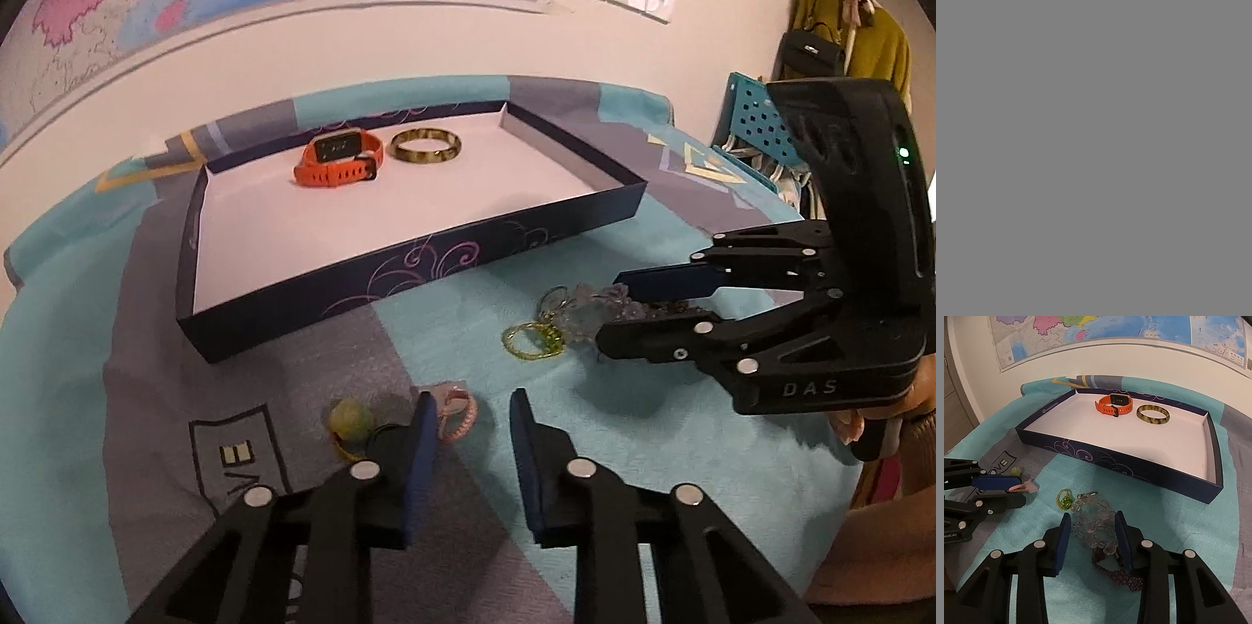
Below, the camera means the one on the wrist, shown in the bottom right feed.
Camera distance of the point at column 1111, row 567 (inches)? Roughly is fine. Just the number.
4

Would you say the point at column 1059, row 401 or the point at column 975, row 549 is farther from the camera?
point at column 1059, row 401

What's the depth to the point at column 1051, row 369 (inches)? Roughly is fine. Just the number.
16

